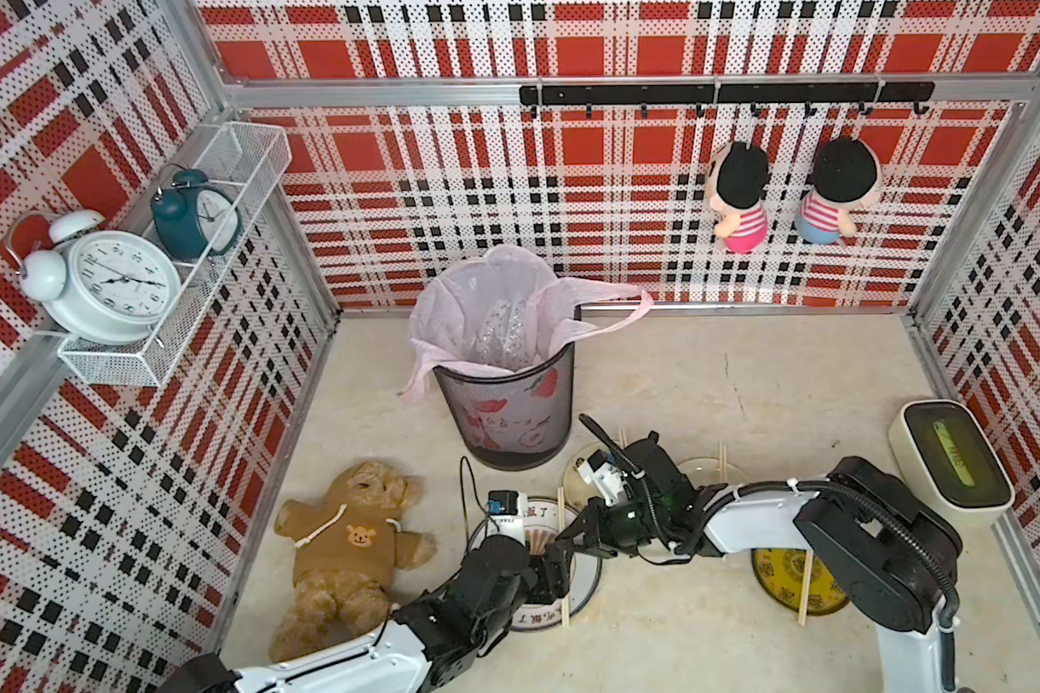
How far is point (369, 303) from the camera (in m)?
1.281
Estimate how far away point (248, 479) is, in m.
1.005
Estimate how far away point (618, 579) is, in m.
0.905
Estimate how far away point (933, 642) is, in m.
0.558
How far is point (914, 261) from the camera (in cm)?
119.7
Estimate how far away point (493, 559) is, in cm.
66.0
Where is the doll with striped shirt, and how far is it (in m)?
(824, 216), 1.006 m
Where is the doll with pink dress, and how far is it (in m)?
(738, 209), 0.988 m
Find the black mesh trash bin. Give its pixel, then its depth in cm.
(521, 420), 89.3 cm
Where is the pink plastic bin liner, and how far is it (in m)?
(497, 312), 0.982 m
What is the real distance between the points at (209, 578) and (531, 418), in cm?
52.2
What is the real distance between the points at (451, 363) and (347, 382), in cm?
43.5
